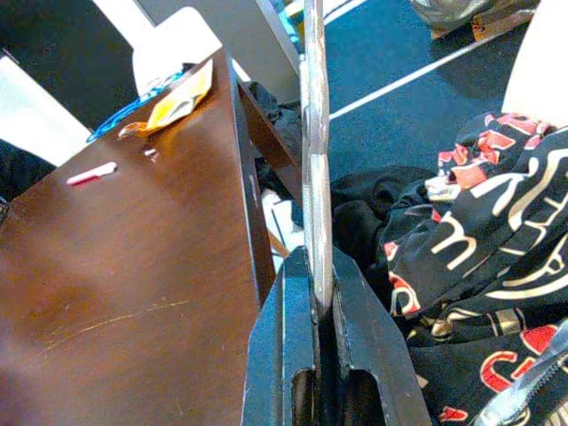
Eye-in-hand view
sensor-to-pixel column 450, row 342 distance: 30 cm
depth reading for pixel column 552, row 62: 30 cm
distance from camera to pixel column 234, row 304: 21 cm
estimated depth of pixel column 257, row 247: 24 cm
